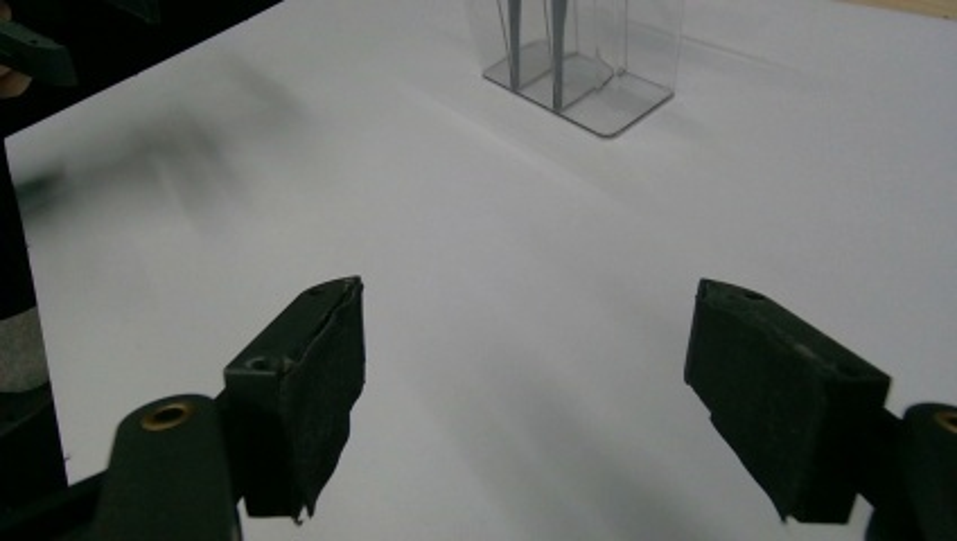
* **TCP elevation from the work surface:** 9 centimetres
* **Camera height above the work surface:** 18 centimetres
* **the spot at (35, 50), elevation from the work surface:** 11 centimetres
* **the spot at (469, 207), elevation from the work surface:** 0 centimetres
